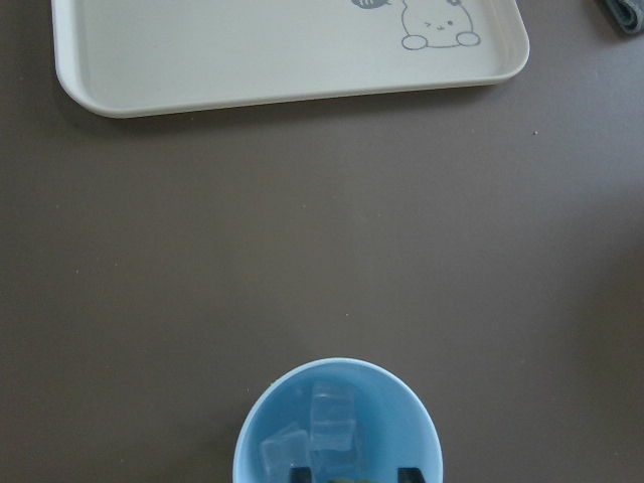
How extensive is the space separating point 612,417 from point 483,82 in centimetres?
22.4

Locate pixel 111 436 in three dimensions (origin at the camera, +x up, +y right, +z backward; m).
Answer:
(-0.096, -0.105, -0.232)

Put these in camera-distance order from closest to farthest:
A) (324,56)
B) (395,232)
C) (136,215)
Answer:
(136,215) → (395,232) → (324,56)

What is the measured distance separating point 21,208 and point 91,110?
0.066m

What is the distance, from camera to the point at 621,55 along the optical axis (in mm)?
354

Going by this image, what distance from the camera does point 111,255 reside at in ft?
0.838

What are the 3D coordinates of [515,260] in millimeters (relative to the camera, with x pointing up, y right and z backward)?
(-10, 122, -295)

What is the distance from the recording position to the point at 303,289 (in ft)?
0.878

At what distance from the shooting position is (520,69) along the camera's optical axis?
1.043 ft

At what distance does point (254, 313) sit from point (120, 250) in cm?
8.1

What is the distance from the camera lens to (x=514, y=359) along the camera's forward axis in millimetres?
277

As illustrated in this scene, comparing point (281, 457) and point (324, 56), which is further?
point (324, 56)

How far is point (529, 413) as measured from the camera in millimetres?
270

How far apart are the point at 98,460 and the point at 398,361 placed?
0.163 m

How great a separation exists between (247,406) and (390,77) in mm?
224

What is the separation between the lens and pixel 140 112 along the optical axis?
0.881ft

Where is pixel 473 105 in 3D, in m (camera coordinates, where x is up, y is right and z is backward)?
(0.095, 0.103, -0.320)

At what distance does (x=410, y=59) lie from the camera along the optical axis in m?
0.319

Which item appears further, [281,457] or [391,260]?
[391,260]

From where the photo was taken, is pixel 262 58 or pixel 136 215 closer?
pixel 136 215

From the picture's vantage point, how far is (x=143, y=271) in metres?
0.256

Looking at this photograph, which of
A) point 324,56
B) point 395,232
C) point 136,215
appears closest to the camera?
point 136,215

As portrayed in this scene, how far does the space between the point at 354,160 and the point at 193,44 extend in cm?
12.5
